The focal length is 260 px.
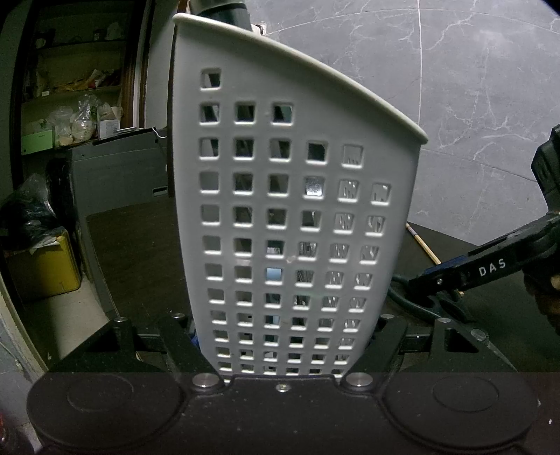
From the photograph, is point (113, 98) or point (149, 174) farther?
point (113, 98)

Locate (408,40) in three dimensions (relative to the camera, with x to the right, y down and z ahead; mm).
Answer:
(242, -384, 345)

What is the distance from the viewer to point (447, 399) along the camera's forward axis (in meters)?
0.043

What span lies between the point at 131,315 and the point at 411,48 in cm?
58.7

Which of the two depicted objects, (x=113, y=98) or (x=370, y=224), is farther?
(x=113, y=98)

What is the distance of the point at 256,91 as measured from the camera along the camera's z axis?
6.1cm

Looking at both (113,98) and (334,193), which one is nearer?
(334,193)

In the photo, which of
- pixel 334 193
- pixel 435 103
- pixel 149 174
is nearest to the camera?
pixel 334 193

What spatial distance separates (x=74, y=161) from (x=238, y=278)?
106.2 cm

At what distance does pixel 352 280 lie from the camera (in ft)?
0.266

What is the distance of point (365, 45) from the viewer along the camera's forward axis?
410mm

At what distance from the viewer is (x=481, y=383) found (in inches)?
1.73

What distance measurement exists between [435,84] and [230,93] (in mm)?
475

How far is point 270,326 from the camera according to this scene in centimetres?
9.1

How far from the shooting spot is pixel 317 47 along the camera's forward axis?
48.4cm

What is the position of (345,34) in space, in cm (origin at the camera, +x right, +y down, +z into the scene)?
(13.8, -44.9, 42.6)

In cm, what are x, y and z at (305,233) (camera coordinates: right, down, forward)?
(0.7, -0.2, 7.7)

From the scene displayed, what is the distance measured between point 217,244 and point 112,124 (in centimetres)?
192.1

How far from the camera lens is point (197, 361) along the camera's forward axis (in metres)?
0.069

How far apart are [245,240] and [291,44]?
67.1 cm

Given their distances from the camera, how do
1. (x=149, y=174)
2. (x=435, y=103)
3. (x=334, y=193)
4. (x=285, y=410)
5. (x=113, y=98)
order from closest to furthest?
(x=285, y=410)
(x=334, y=193)
(x=435, y=103)
(x=149, y=174)
(x=113, y=98)

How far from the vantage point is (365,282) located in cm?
8.2

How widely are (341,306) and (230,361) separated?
0.052m
